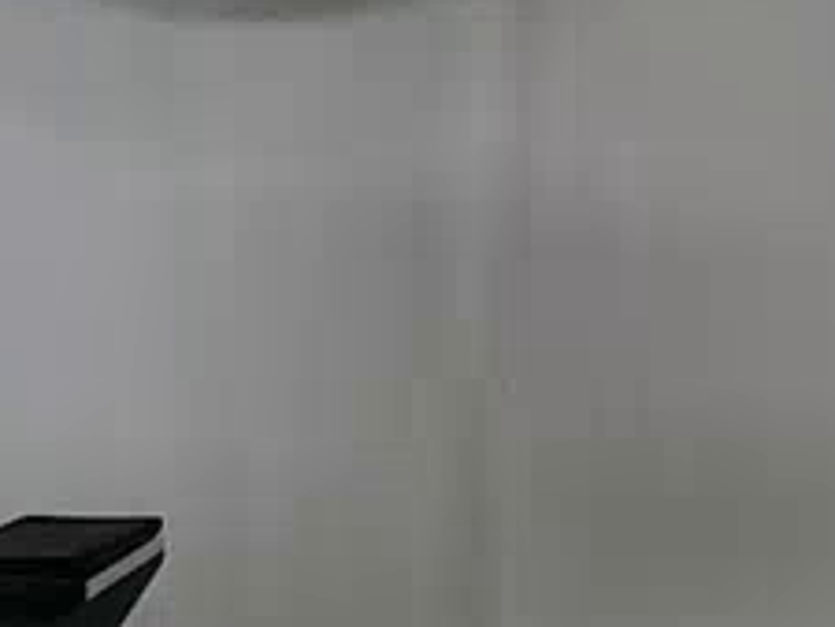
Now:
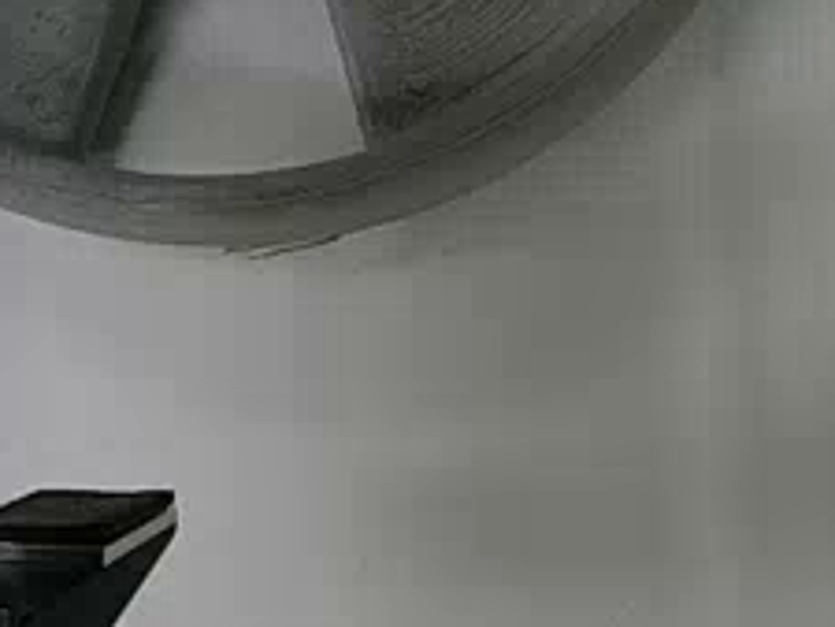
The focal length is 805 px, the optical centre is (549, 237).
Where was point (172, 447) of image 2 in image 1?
[7, 149]
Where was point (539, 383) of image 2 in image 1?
[345, 137]
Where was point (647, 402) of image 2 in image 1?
[433, 164]
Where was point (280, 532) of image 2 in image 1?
[100, 233]
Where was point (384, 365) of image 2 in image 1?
[212, 104]
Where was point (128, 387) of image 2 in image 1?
out of view
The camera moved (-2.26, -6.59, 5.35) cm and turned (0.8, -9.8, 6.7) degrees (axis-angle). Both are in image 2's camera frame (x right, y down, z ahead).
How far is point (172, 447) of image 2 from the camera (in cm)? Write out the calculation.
Same point in image 1: (7, 149)
Lens distortion: small
Without the rotation = (7, 149) rotated by (-0.8, 9.8, -6.7) degrees = (183, 218)
Shift in y = 218 - 447 = -229 px
Pixels from centre = 218 - 237 = -19 px
Depth = (focal length · move down - pixels from centre · move ahead) / shift = (805 · (-6.59) - (-19) · 5.35) / (-229) = (-5304.95 - (-101.65)) / (-229) = -5203.3 / (-229) = 22.7 cm
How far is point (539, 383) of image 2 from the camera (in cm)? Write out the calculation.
Same point in image 1: (345, 137)
Lens distortion: small
Without the rotation = (345, 137) rotated by (-0.8, 9.8, -6.7) degrees = (477, 167)
Shift in y = 167 - 383 = -216 px
Pixels from centre = 167 - 237 = -70 px
Depth = (focal length · move down - pixels from centre · move ahead) / shift = (805 · (-6.59) - (-70) · 5.35) / (-216) = (-5304.95 - (-374.5)) / (-216) = -4930.45 / (-216) = 22.8 cm
